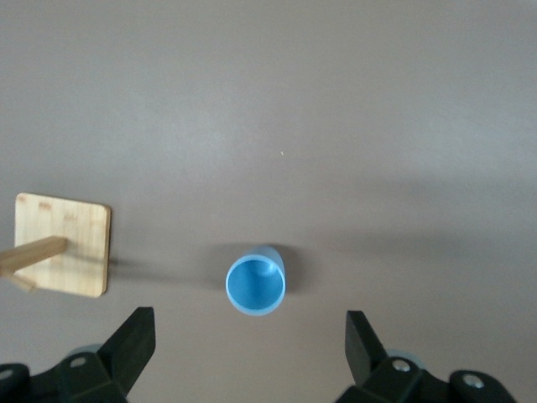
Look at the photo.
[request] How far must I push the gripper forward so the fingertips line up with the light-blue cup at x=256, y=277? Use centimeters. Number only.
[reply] 35.1
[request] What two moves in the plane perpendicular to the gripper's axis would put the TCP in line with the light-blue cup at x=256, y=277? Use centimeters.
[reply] left: 1.4, down: 8.5
